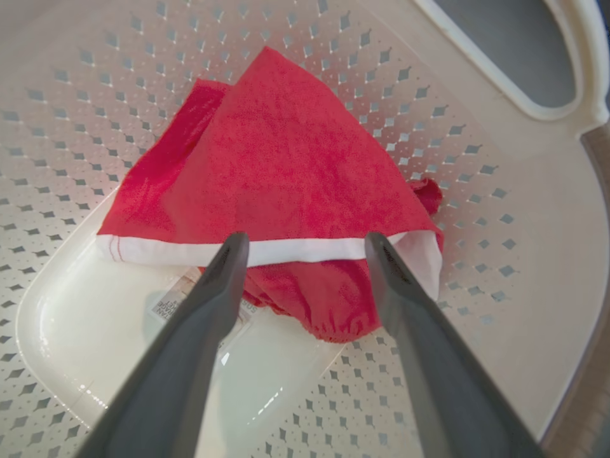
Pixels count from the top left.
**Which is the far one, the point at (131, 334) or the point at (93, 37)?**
The point at (131, 334)

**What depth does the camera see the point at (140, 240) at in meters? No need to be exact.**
0.19 metres

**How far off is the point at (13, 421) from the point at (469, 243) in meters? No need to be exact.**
0.26 metres

